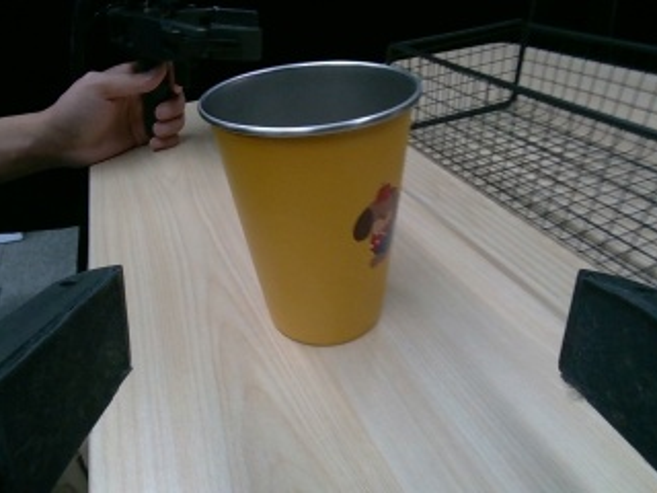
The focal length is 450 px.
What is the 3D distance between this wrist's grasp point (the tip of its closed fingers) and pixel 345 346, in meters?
0.11

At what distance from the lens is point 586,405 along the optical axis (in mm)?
183

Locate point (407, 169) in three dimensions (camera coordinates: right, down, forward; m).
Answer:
(0.062, -0.061, 0.361)

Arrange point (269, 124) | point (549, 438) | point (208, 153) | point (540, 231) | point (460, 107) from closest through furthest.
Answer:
point (549, 438), point (269, 124), point (540, 231), point (208, 153), point (460, 107)

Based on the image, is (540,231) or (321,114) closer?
(321,114)

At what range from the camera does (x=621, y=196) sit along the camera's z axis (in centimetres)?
31.0

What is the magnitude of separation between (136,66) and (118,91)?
1.24 inches

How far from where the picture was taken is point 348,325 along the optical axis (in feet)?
0.67

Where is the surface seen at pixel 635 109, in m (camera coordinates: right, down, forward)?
(0.283, -0.126, 0.430)

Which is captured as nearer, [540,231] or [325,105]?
[325,105]

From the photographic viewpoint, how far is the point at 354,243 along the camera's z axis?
0.17 meters

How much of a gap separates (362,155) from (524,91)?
6.22 inches

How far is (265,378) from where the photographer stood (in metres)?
0.20

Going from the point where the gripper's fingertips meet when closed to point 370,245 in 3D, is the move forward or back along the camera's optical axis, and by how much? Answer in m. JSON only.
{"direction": "forward", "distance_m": 0.068}

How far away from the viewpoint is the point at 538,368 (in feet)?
0.65

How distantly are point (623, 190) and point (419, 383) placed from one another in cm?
22.4

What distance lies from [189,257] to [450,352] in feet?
0.54

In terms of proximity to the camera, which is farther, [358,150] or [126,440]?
[126,440]

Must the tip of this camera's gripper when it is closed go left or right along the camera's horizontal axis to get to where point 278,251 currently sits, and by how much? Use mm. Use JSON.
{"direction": "left", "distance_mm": 21}

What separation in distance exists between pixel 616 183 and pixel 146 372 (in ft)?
1.08

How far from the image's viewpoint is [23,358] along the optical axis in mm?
58

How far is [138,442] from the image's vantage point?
175 millimetres

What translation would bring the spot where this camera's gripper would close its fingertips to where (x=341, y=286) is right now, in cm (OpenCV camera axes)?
(0.4, 0.8, 7.5)

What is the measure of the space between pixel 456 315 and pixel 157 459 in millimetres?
151

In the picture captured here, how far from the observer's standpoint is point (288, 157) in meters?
0.14

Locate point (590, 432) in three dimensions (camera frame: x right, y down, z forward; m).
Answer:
(0.099, 0.070, 0.174)

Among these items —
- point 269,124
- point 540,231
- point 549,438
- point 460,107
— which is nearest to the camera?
point 549,438
